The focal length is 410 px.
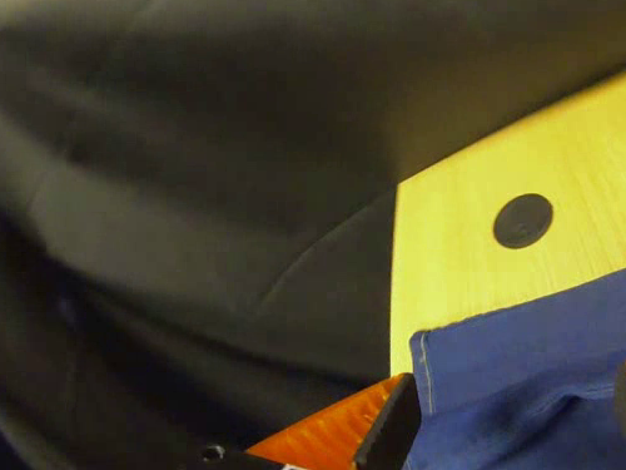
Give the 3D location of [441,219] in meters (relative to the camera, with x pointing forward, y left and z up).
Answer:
(0.337, -0.112, 0.015)

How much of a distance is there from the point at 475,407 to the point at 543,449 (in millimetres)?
52

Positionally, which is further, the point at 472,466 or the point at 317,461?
the point at 472,466

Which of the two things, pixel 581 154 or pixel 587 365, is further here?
pixel 581 154

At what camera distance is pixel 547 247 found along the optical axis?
0.766ft

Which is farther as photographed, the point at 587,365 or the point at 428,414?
the point at 428,414

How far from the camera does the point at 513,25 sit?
0.244 meters

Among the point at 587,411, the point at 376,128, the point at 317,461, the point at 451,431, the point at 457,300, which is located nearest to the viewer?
the point at 317,461

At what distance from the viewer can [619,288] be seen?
17.5cm

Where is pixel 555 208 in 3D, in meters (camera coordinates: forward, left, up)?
(0.246, -0.171, 0.021)

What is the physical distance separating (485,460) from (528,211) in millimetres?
204

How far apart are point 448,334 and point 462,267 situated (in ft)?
0.202

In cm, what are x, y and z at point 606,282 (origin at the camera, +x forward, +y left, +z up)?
(18.3, -16.5, -3.6)

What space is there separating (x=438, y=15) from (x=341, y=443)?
307 mm

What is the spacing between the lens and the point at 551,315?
0.668 feet

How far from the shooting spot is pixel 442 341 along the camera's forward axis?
0.258 meters

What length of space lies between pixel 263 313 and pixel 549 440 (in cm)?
50.1

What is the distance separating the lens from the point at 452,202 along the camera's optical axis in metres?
0.338

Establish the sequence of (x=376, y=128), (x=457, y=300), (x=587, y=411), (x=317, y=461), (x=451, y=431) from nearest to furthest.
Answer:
(x=317, y=461) → (x=587, y=411) → (x=451, y=431) → (x=457, y=300) → (x=376, y=128)

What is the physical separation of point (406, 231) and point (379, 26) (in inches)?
8.10

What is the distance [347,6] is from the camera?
0.864 feet

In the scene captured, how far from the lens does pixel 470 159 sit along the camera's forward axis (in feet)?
1.161

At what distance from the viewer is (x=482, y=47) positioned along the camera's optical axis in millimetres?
269
